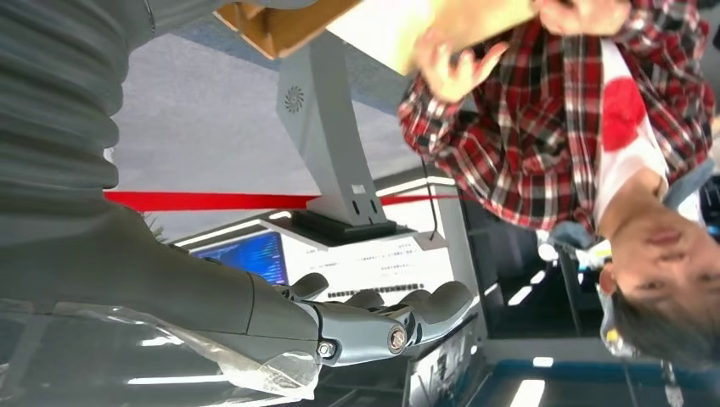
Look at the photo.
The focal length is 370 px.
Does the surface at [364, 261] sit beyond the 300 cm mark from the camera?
yes
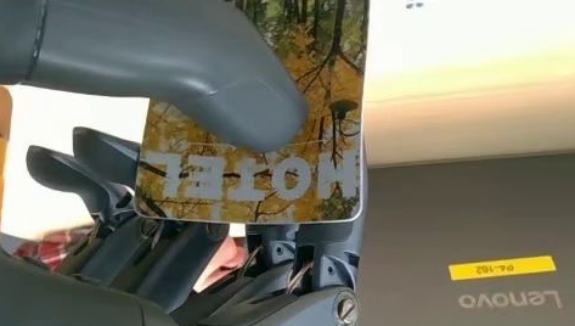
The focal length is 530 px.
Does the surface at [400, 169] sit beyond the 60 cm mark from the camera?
no
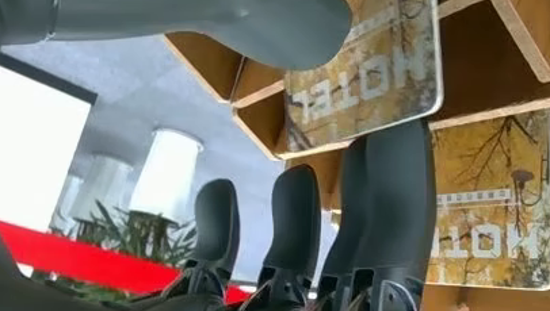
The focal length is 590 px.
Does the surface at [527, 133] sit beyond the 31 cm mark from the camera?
no
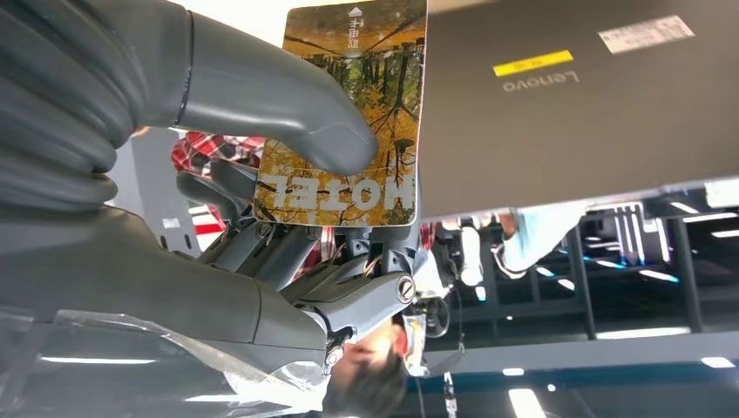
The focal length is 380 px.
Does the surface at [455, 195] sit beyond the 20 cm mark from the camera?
yes
